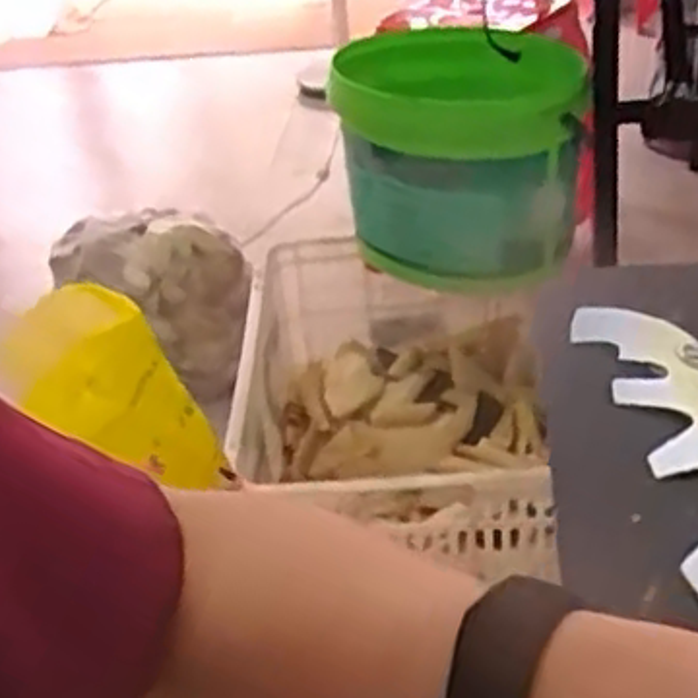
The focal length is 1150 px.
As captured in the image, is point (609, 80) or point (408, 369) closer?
point (609, 80)

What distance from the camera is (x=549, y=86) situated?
4.968ft

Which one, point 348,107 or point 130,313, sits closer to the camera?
point 130,313

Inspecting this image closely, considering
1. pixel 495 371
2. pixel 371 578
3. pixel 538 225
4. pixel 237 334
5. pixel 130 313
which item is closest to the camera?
pixel 371 578

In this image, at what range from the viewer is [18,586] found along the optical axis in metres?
0.305

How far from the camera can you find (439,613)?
0.351m

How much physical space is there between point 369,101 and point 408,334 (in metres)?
0.389

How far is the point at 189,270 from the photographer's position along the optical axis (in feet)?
6.028

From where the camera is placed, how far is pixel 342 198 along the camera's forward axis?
2653 mm

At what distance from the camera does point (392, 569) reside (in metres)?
0.364

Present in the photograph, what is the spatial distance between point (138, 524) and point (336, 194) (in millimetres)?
2327

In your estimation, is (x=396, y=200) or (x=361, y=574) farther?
(x=396, y=200)

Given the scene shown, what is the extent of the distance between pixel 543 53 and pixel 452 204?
0.284m

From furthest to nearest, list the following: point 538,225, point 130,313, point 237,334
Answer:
point 237,334 → point 538,225 → point 130,313

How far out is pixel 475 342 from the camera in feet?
5.677

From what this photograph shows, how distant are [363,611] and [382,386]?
1.378 m

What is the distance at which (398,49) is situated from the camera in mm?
1673

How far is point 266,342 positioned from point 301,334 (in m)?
0.068

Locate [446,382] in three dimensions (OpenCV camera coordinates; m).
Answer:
(0.145, 0.050, 1.714)

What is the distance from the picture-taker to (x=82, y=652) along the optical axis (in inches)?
12.53

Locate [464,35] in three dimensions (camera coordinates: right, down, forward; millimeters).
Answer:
(164, -445, 1652)

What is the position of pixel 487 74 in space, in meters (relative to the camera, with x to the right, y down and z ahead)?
(0.187, -0.371, 1.569)

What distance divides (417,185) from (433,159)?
0.126 ft
